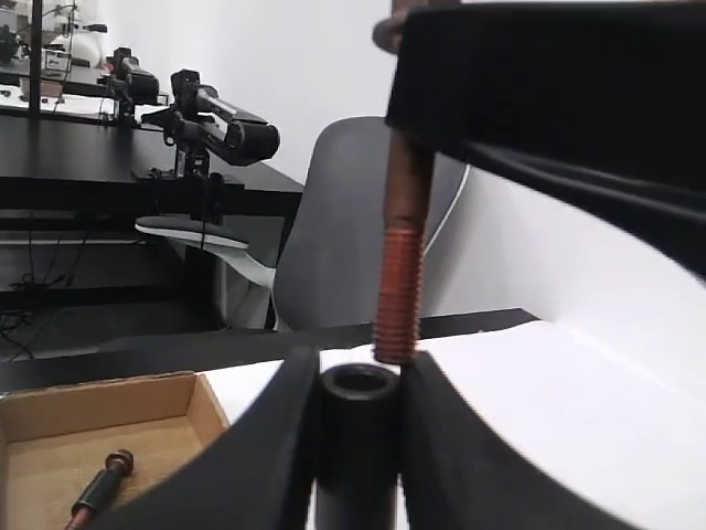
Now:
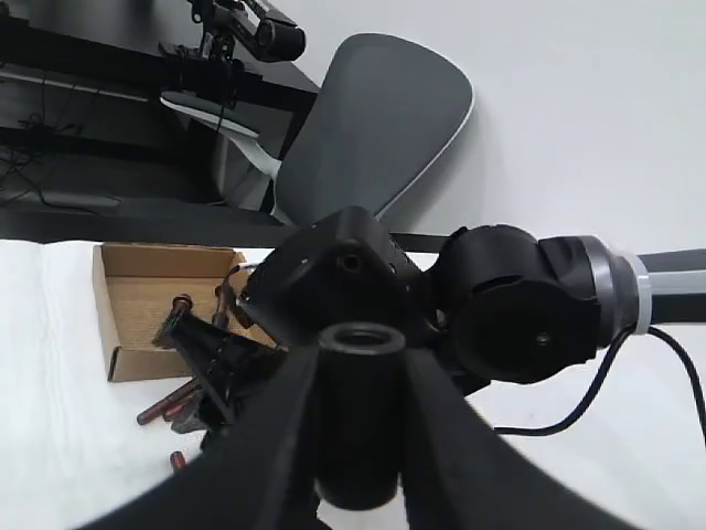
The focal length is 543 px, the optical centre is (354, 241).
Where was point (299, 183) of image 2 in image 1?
[298, 289]
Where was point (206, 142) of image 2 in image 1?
[204, 270]
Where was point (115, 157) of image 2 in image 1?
[111, 302]
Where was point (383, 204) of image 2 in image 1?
hidden
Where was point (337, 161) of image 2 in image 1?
[333, 256]
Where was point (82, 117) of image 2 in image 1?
[74, 268]
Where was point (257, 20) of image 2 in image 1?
[226, 125]
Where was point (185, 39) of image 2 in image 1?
[162, 164]
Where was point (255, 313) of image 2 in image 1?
moved
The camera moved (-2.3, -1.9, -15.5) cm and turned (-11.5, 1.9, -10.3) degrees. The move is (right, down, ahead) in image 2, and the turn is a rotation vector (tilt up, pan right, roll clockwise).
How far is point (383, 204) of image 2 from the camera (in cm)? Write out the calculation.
In image 1: hidden, so can't triangulate
Depth ≈ 112.1 cm
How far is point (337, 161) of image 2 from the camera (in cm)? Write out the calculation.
In image 1: (333, 256)
Lens distortion: small
Without the rotation = (333, 256) rotated by (11.5, -1.9, 10.3) degrees = (322, 141)
Shift in y = 141 − 161 = -20 px
Pixels from centre = 141 − 241 = -100 px
Depth = (focal length × move down − pixels from centre × move ahead) / shift = (543 × (-1.9) − (-100) × (-15.5)) / (-20) = (-1031.7 − 1550) / (-20) = -2581.7 / (-20) = 129.1 cm
